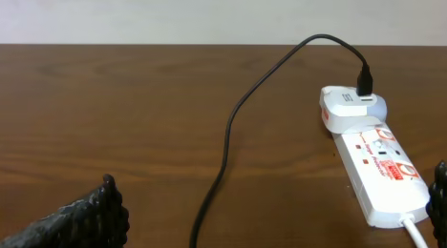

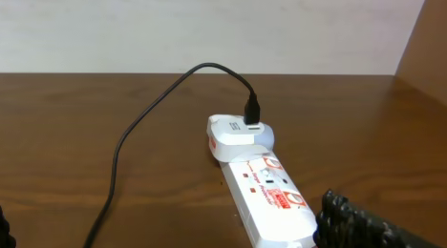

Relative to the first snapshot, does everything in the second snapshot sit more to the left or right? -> Left.
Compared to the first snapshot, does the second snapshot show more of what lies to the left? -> No.
